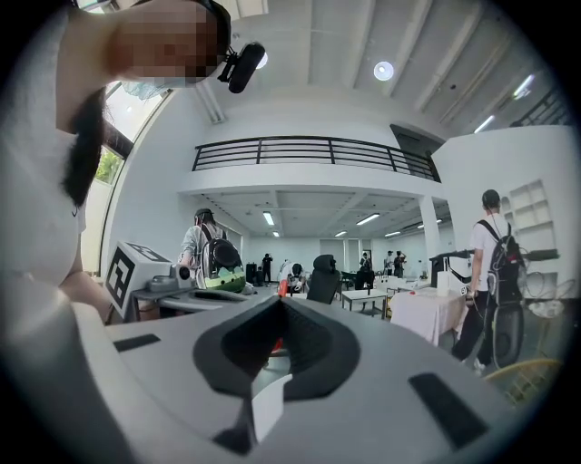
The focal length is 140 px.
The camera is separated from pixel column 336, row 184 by 2.14 m.
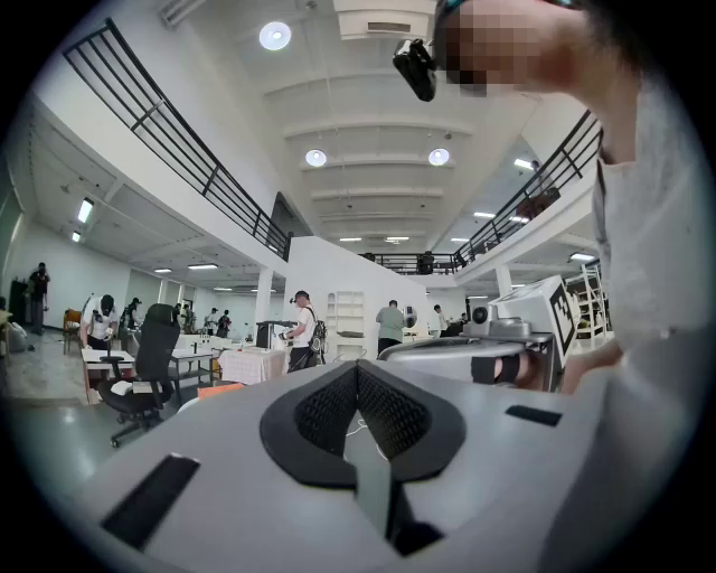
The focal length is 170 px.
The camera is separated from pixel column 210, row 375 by 1.96 m.
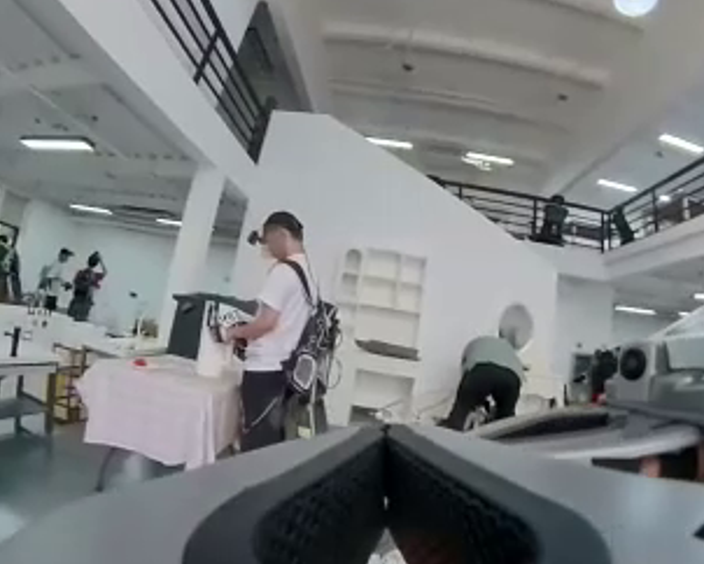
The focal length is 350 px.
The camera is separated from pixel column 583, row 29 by 4.01 m.
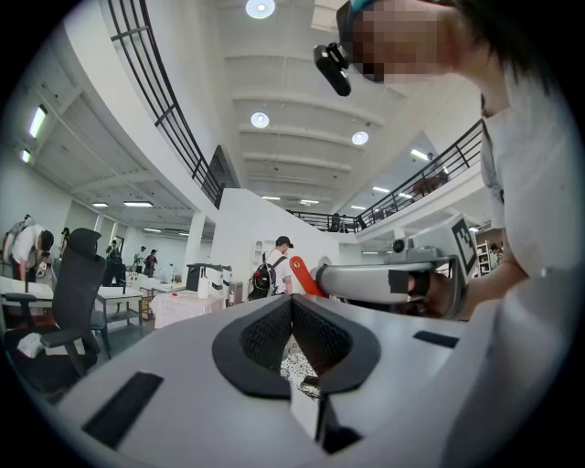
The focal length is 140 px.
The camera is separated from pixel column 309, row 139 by 4.82 m.
